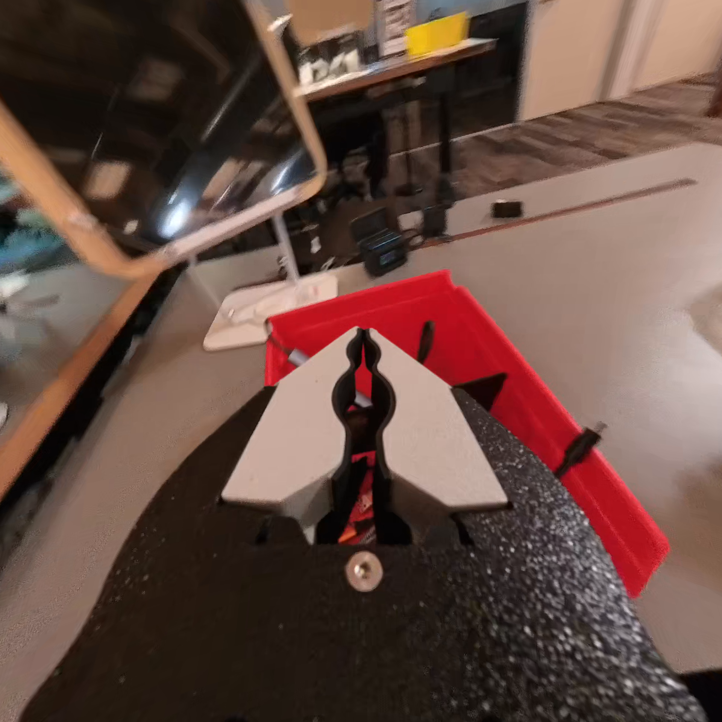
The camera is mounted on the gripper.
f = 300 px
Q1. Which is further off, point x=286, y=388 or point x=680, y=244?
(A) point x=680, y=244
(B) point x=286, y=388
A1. A

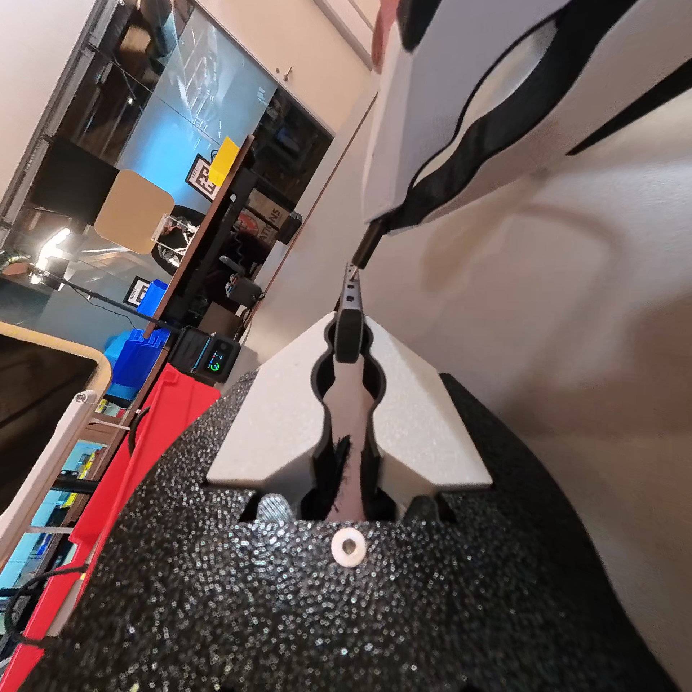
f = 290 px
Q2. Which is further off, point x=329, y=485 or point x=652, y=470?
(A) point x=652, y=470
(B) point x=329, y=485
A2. B

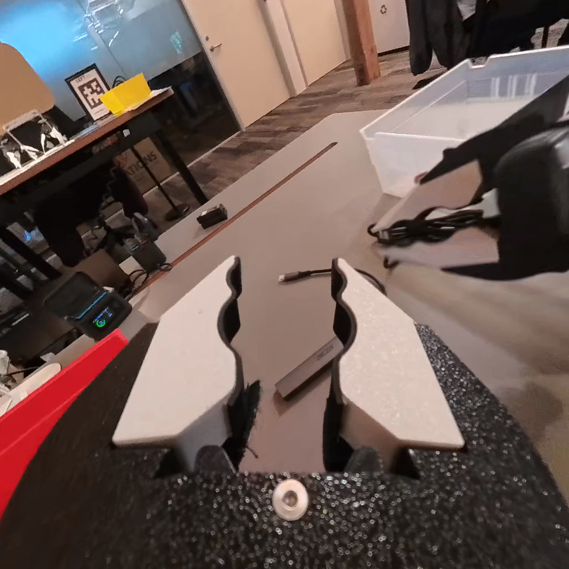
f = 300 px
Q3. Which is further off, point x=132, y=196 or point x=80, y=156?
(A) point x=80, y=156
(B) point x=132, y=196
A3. B

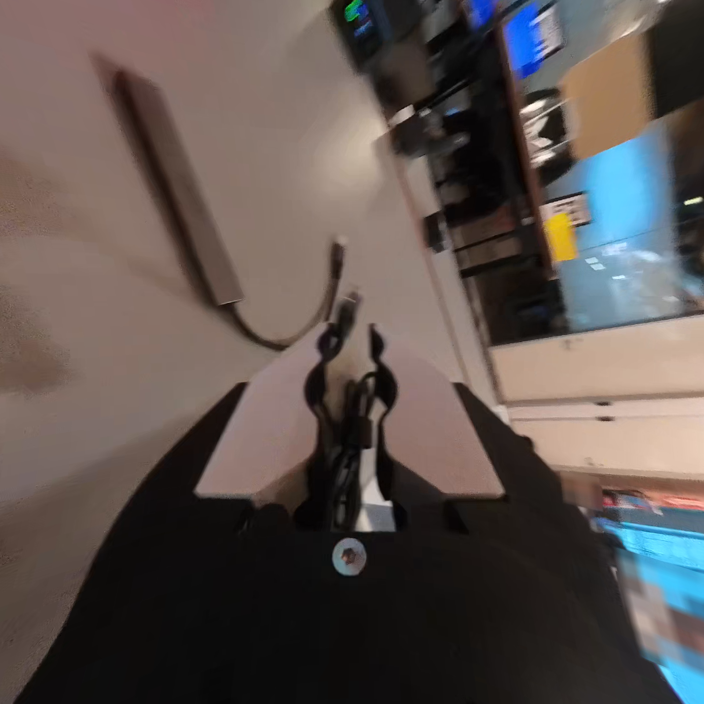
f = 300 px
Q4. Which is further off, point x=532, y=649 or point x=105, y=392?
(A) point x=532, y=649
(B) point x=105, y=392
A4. B

